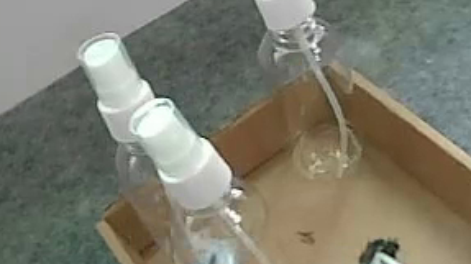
If the white cap at <286, 2> were nudged slightly to the right from the camera's view, would the white cap at <286, 2> and the cylindrical cap at <194, 171> end up closer together or further apart?
Answer: further apart
Would a leftward swipe starting at the white cap at <286, 2>, as seen by the camera, head toward the cylindrical cap at <194, 171>?
Answer: yes
